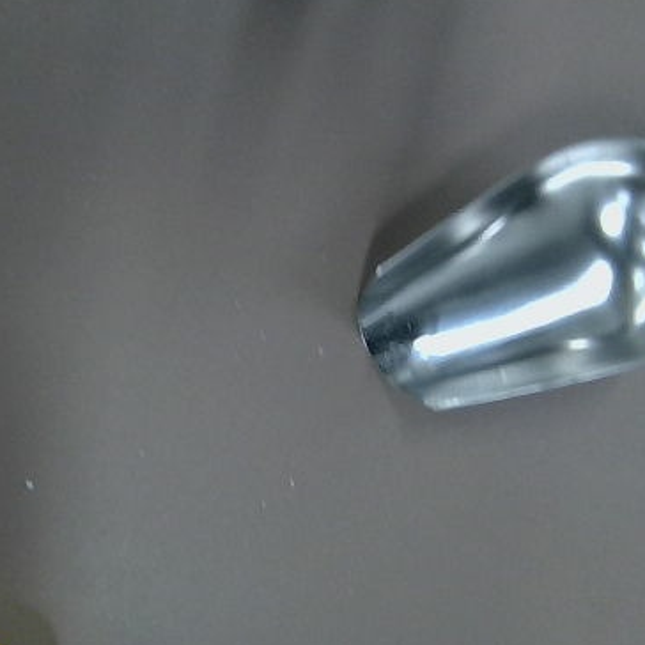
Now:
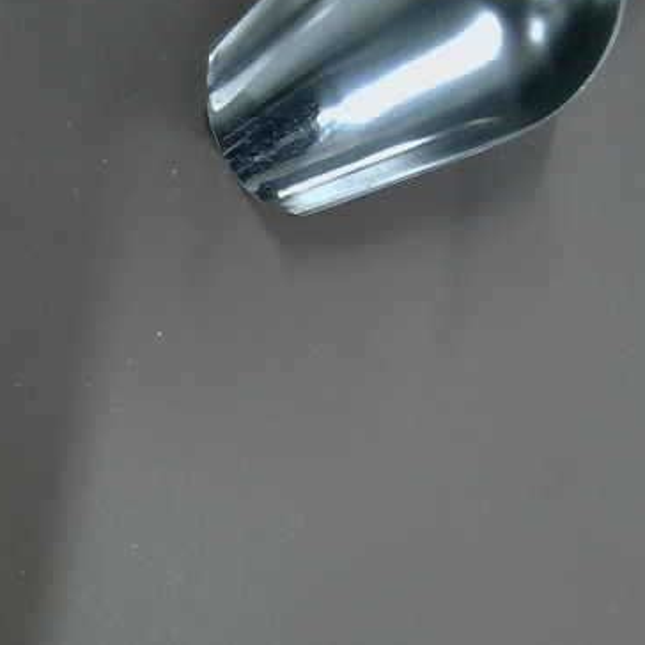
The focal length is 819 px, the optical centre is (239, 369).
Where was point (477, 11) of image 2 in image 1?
[592, 262]
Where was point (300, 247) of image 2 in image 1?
[415, 423]
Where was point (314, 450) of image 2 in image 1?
[405, 589]
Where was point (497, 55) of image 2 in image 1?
[606, 299]
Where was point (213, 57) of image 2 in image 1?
[373, 272]
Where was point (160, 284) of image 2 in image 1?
[296, 444]
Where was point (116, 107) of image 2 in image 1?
[278, 294]
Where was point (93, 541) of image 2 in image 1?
out of view
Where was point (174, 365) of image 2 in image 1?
[299, 512]
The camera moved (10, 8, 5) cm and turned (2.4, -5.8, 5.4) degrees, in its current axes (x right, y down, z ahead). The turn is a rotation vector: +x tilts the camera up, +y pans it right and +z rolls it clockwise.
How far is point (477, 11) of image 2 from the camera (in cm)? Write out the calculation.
In image 1: (592, 262)
Lens distortion: small
Without the rotation = (592, 262) rotated by (-2.4, 5.8, -5.4) degrees = (682, 254)
Parallax in y = 254 − 11 = 243 px
Pixels from centre = 254 − 369 = -115 px
Depth = (focal length × move down − pixels from centre × move ahead) ÷ parallax = (819 × 8 − (-115) × 5) ÷ 243 = (6552 − (-575)) ÷ 243 = 7127 ÷ 243 = 29.3 cm
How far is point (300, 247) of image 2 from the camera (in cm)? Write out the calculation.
In image 1: (415, 423)
Lens distortion: small
Without the rotation = (415, 423) rotated by (-2.4, 5.8, -5.4) degrees = (511, 438)
Parallax in x = 511 − 300 = 211 px
Pixels from centre = 511 − 239 = 272 px
Depth = (focal length × move right − pixels from centre × move ahead) ÷ parallax = (819 × 10 − 272 × 5) ÷ 211 = (8190 − 1360) ÷ 211 = 6830 ÷ 211 = 32.4 cm
